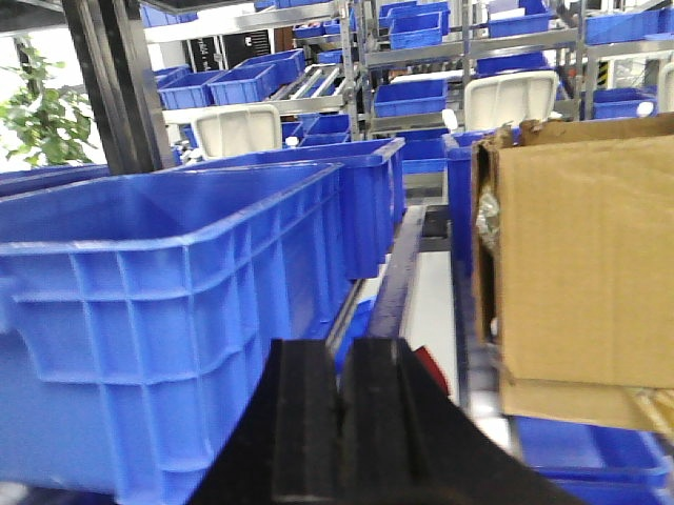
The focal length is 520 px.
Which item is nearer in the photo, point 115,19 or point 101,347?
point 101,347

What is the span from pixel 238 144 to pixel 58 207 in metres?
1.795

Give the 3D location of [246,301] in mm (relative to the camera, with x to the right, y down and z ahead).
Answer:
(-56, 41, 333)

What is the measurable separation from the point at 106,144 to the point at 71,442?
742mm

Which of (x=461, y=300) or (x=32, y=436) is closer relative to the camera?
(x=32, y=436)

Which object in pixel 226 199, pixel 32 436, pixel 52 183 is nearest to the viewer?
pixel 32 436

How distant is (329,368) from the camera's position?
106 millimetres

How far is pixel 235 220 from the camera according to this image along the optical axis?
0.305 m

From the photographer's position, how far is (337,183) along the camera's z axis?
0.611m

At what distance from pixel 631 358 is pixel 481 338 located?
9.5cm

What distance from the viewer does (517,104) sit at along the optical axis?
2.368m

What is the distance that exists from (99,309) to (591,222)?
0.286m

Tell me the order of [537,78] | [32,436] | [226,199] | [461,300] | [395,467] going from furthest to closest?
[537,78] → [226,199] → [461,300] → [32,436] → [395,467]

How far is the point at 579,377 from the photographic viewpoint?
343 millimetres

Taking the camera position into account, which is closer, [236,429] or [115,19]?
[236,429]

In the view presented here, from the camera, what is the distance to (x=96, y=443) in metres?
0.307

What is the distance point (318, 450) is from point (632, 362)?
31.5 cm

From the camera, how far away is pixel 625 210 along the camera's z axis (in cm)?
31.5

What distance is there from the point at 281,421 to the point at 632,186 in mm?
295

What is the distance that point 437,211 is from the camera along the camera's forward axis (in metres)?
1.082

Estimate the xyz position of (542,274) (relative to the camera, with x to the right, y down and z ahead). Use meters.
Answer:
(0.132, 0.023, 0.336)

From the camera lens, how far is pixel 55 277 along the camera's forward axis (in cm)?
27.2

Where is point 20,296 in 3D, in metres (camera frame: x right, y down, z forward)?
(-0.163, 0.030, 0.276)
